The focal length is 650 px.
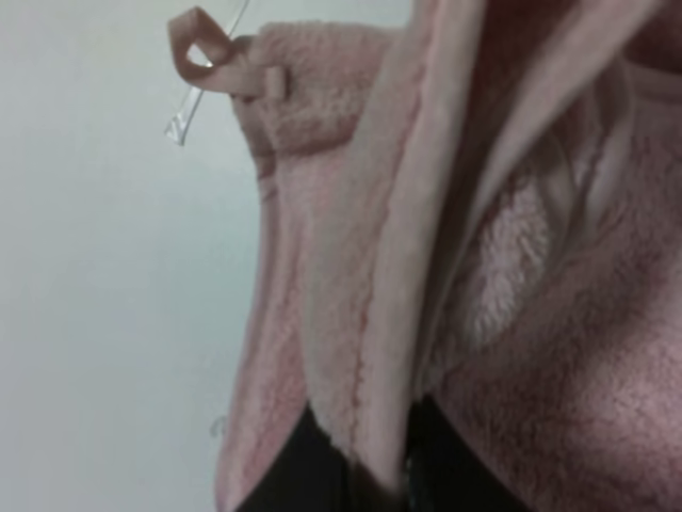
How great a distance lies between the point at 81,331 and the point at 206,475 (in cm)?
7.1

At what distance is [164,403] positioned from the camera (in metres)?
0.235

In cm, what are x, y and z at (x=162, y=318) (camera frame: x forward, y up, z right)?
(23.3, -2.1, -6.4)

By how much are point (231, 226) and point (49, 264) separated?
0.076m

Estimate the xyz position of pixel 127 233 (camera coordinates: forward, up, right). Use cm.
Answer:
(23.5, 0.9, -7.8)

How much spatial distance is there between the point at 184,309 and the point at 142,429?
0.157ft

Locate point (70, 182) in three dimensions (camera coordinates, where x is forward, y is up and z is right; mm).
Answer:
(241, 28, -100)

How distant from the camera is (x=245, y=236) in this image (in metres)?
0.221

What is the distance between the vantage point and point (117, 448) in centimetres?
24.1

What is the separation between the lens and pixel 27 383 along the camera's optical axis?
252 mm

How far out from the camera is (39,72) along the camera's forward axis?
9.54 inches

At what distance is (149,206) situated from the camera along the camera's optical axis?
232 mm

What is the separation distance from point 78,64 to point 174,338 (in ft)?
0.345

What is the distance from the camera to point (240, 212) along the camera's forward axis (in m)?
0.221

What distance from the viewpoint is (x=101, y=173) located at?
0.237m

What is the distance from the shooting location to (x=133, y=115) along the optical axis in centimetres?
23.2

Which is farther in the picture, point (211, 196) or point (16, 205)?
point (16, 205)

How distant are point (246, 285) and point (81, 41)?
10.8 cm

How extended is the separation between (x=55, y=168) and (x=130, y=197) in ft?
0.110
